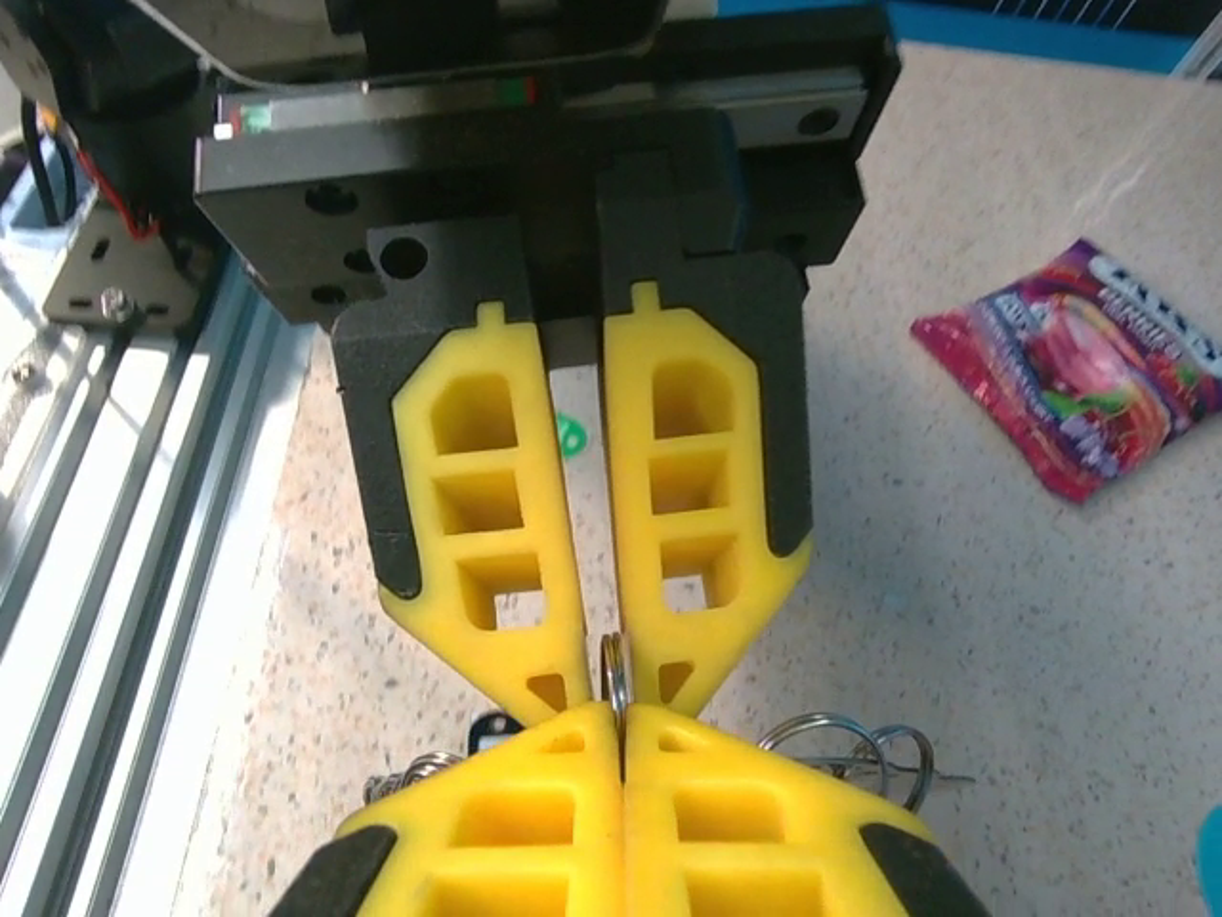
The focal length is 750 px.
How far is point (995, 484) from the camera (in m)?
0.381
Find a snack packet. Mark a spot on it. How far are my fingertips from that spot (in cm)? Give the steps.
Where the fingertips would meet: at (625, 744), depth ≈ 9.3 cm
Snack packet: at (1079, 362), depth ≈ 39.3 cm
Ahead = object depth − fingertip depth = 39.3 − 9.3 = 30.0 cm
Right of the fingertips ≈ 24.6 cm
Down from the fingertips ≈ -9.0 cm
Total distance = √(ahead² + right² + down²) = √(30.0² + 24.6² + (-9.0)²) = 39.8 cm
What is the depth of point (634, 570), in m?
0.099
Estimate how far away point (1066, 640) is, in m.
0.343
